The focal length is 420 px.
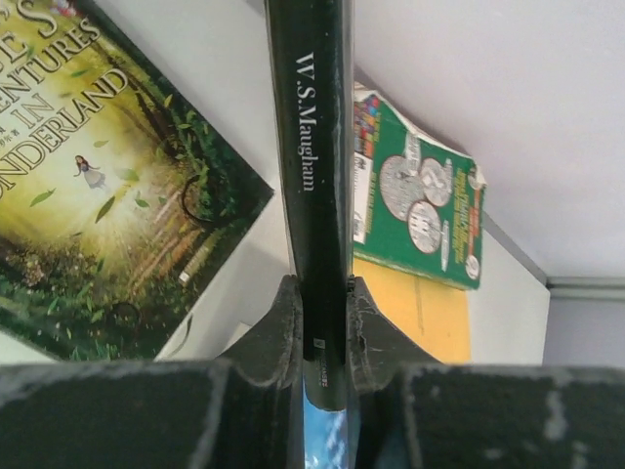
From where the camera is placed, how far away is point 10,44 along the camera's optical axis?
201 millimetres

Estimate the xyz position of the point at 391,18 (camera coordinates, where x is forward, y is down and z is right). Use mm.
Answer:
(323, -168, 61)

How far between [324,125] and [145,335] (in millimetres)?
182

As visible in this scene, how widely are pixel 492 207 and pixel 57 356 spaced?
47.6 cm

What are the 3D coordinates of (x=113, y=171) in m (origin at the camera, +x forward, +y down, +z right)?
(0.226, -0.033, -0.105)

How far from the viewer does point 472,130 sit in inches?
16.00

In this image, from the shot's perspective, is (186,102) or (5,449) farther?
(186,102)

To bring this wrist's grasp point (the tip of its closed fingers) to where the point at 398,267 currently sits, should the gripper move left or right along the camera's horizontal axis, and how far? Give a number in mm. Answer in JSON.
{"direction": "right", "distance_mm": 66}

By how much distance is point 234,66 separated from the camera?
29.3cm

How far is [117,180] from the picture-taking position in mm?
227

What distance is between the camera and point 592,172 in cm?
40.2

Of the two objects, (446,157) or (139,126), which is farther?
(446,157)

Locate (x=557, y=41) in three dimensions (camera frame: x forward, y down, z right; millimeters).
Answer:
(291, -139, 176)

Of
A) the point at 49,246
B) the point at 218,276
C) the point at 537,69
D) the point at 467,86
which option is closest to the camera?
the point at 49,246

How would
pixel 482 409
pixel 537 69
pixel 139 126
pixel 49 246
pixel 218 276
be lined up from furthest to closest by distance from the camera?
pixel 537 69
pixel 218 276
pixel 139 126
pixel 49 246
pixel 482 409

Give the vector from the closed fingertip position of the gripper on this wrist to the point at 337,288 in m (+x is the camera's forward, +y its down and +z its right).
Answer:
(-0.027, -0.003, 0.001)

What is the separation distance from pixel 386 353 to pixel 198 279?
7.43 inches

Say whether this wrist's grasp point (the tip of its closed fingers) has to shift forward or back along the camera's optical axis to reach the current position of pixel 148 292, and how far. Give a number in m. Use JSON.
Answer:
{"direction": "forward", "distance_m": 0.084}

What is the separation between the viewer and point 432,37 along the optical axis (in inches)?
12.82

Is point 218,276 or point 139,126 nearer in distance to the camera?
point 139,126

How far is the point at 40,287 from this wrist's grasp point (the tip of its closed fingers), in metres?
0.145

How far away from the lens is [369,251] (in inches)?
12.46

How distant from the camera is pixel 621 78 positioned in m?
0.300

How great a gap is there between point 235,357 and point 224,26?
272 millimetres

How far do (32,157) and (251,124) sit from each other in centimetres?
13.7

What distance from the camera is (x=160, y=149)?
9.55 inches
